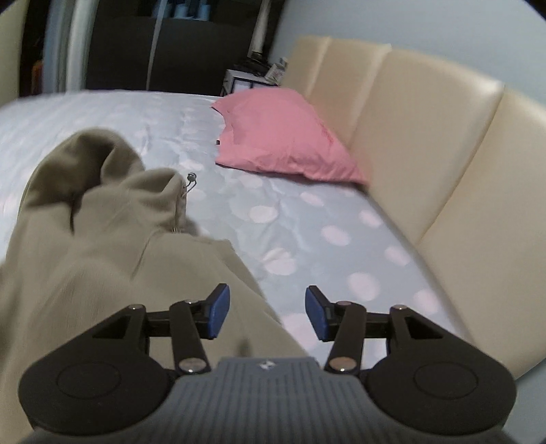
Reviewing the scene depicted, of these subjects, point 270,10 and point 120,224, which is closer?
point 120,224

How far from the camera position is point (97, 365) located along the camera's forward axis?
1.93 inches

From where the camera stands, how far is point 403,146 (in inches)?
25.61

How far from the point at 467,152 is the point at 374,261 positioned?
358mm

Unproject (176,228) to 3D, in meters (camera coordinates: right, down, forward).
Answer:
(-0.149, -0.002, 0.387)

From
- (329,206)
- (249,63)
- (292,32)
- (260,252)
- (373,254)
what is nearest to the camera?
(260,252)

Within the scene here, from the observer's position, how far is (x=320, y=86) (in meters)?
1.06

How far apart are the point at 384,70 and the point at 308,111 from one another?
0.33m

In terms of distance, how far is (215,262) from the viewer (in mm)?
302

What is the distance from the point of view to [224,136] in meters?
0.85

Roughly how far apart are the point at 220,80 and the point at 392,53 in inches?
71.10

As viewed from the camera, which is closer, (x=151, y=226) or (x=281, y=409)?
(x=281, y=409)

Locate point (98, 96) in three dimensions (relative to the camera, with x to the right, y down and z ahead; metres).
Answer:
(-0.968, -0.747, 1.044)

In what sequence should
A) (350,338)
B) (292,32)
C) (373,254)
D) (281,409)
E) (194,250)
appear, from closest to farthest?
(281,409), (350,338), (194,250), (373,254), (292,32)

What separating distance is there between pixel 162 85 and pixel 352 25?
1.73 meters

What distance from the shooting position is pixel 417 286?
0.53m

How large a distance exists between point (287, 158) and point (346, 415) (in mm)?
722

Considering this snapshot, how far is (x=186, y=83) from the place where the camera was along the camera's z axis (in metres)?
1.96

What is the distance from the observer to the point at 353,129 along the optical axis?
2.832ft

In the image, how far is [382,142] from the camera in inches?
28.64

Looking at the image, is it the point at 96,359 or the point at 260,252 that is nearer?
the point at 96,359

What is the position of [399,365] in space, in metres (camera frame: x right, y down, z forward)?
(0.034, 0.036, 0.054)

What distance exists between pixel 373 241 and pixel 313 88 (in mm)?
880
